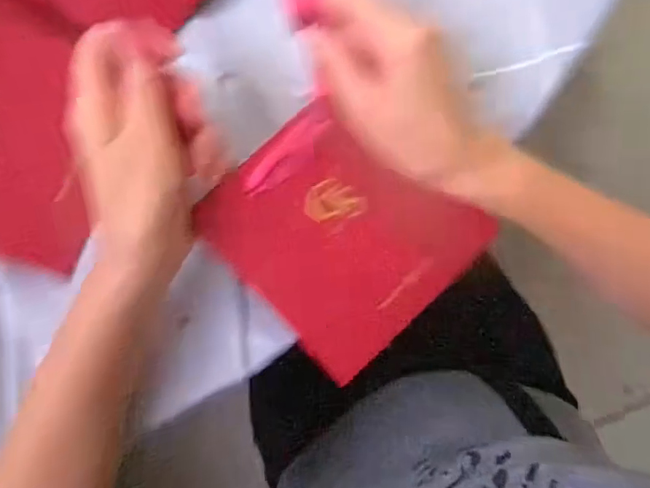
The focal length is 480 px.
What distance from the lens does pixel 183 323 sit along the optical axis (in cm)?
31.2

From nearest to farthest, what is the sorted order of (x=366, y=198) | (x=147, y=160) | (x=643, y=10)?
(x=147, y=160) < (x=366, y=198) < (x=643, y=10)

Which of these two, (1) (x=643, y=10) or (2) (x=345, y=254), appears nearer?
(2) (x=345, y=254)

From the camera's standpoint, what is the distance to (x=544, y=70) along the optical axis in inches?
12.34

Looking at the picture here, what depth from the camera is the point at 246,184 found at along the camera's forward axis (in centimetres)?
26.7

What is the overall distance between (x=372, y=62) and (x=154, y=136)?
11.5 centimetres

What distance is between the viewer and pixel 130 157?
9.19 inches

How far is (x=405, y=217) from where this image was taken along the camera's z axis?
295 mm

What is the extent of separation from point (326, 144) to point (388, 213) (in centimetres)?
5.6

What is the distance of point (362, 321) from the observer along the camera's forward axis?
29.6cm

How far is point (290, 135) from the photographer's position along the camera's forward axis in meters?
0.271

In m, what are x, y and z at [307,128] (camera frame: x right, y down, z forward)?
(-0.010, -0.066, 0.273)

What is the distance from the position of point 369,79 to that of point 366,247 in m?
0.098

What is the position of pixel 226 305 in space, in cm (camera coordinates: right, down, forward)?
(-6.1, 3.7, 30.1)

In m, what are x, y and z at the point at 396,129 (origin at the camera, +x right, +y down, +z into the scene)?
(0.037, -0.060, 0.250)

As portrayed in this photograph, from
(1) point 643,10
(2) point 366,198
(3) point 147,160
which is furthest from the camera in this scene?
(1) point 643,10

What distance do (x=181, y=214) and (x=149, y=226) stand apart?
1.9 cm

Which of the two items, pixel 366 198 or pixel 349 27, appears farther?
pixel 366 198

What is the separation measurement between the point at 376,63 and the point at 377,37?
0.47 inches

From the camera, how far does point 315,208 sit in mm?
283

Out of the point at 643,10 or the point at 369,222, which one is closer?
the point at 369,222

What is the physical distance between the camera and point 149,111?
0.241m
